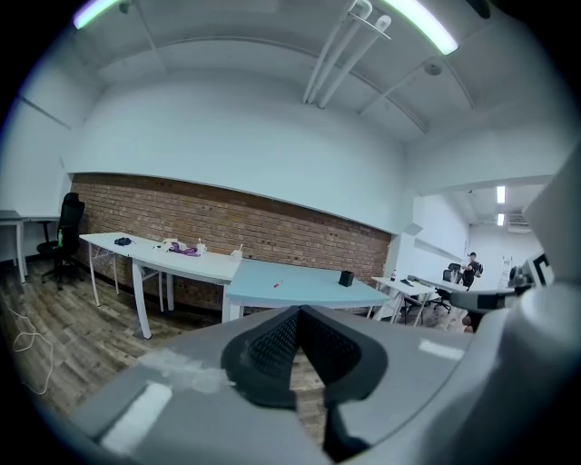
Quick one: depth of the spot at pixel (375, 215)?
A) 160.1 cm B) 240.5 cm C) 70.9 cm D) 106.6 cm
A
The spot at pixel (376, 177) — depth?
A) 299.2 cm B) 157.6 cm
B
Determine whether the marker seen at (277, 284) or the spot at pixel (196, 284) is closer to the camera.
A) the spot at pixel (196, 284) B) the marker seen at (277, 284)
B
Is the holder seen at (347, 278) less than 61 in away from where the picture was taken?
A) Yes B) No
A
